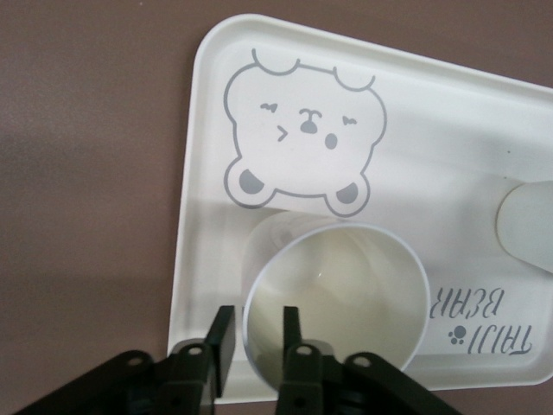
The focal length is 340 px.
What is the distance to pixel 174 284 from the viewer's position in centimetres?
18.0

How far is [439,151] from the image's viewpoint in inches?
8.81

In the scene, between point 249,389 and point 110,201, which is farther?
point 249,389

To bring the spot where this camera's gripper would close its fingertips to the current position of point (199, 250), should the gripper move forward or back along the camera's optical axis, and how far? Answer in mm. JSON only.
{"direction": "forward", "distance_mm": 24}

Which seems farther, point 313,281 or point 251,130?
point 313,281

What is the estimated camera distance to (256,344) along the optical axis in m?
0.142

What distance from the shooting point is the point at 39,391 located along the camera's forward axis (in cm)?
18.0

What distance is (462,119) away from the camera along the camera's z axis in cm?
22.5

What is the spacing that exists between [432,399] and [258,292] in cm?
11.8

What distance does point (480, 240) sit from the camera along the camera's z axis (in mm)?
242

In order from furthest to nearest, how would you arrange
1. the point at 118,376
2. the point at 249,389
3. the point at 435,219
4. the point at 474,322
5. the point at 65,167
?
the point at 474,322 → the point at 435,219 → the point at 249,389 → the point at 65,167 → the point at 118,376

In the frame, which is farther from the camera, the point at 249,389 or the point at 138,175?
the point at 249,389

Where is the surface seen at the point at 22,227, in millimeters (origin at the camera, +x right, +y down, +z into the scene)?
(-131, 8, 169)

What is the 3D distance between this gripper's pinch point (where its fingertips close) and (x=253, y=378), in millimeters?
60

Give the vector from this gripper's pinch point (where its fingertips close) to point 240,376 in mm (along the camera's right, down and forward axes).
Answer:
(-13, 38, 39)

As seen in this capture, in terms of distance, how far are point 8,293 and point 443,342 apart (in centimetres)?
27.7

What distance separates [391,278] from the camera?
0.552 feet

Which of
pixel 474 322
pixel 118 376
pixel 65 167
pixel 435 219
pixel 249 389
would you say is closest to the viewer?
pixel 118 376

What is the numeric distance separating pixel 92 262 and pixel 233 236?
77mm

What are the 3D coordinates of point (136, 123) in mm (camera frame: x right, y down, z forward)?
(-76, -47, 177)

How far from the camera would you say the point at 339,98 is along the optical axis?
0.660 ft

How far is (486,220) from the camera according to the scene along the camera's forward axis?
241 millimetres

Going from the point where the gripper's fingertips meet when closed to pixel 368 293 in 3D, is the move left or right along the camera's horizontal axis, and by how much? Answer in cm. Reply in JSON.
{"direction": "right", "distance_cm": 5.9}

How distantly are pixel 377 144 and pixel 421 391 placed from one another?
0.149m

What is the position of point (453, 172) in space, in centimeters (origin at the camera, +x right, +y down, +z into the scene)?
(12.0, -2.7, 22.9)

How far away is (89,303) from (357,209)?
0.541 feet

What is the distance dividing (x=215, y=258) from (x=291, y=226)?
2.05 inches
